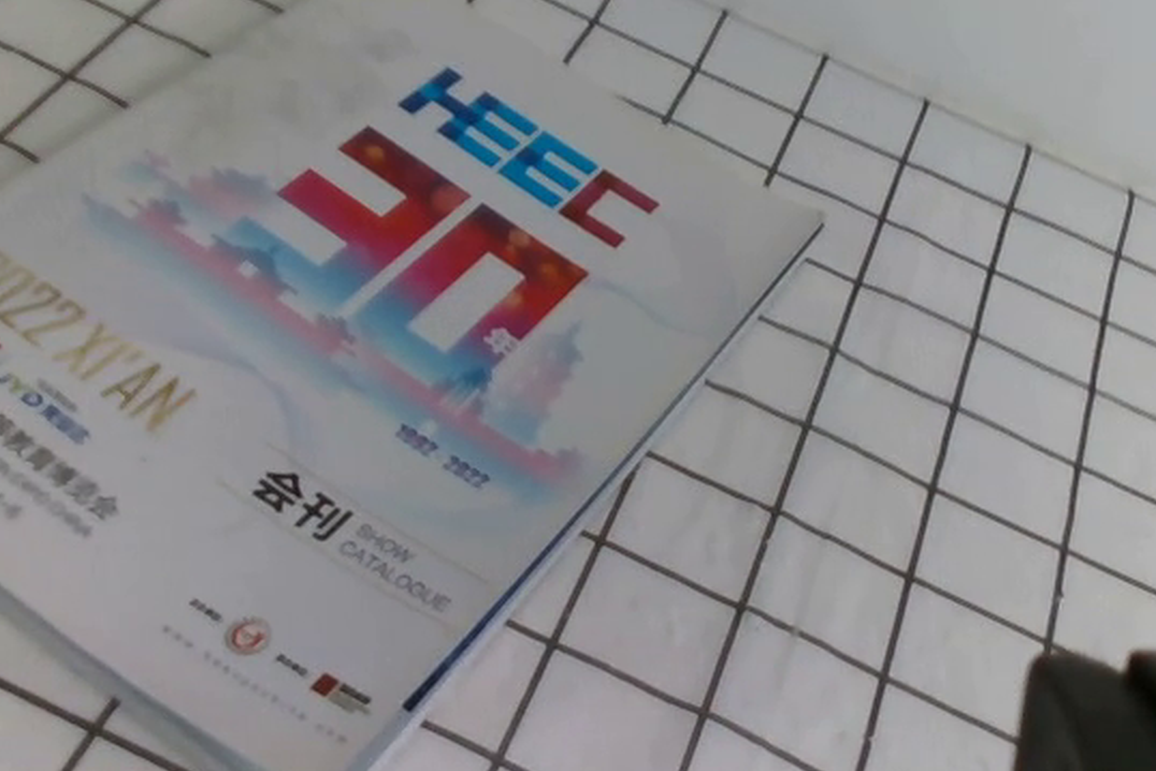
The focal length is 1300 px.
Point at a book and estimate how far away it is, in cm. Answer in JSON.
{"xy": [293, 361], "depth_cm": 40.5}
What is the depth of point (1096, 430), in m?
0.485
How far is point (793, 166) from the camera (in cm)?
52.9
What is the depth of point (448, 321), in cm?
43.0
